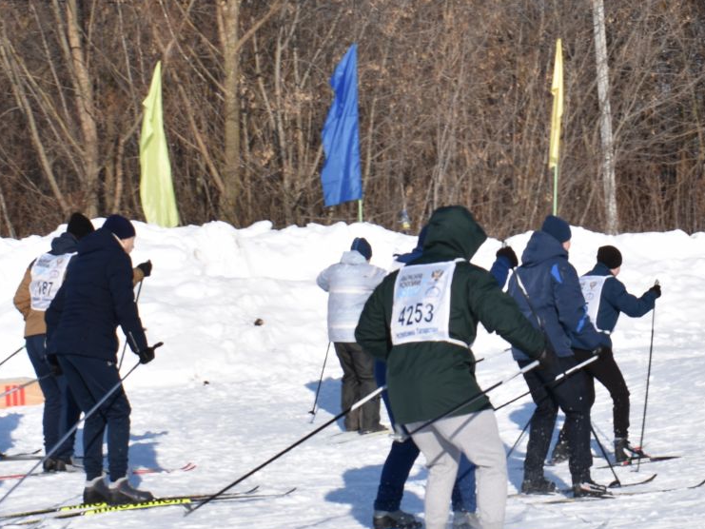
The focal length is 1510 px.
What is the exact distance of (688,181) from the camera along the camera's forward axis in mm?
41481

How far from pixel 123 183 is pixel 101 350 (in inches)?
942

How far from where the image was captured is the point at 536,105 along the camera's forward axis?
3347cm

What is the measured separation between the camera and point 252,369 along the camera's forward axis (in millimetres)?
19105

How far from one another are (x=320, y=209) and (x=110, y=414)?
66.1 feet

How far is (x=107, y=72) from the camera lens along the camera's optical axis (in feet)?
113

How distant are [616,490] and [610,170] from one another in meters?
17.1

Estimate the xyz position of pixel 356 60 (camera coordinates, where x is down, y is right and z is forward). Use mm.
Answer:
(-3617, 70, 26817)

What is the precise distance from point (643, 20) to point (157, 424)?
79.2 ft

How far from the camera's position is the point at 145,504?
414 inches

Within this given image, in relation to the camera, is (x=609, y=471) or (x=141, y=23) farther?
(x=141, y=23)

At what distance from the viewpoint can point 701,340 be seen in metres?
20.8

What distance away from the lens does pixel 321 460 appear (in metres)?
12.9

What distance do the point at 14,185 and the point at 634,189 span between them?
1604cm

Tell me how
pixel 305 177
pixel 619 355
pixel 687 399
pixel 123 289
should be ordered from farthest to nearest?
pixel 305 177
pixel 619 355
pixel 687 399
pixel 123 289

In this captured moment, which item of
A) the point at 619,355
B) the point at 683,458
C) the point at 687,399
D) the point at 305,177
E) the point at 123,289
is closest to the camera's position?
the point at 123,289

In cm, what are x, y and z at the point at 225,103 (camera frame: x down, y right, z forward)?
(-317, -247, 2999)

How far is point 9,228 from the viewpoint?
112 ft

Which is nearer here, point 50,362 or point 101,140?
point 50,362

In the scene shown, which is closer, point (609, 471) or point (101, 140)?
point (609, 471)

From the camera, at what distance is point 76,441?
499 inches

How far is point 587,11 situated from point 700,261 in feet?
47.7

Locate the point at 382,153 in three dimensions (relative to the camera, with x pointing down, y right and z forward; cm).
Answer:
(-237, 66, 3242)
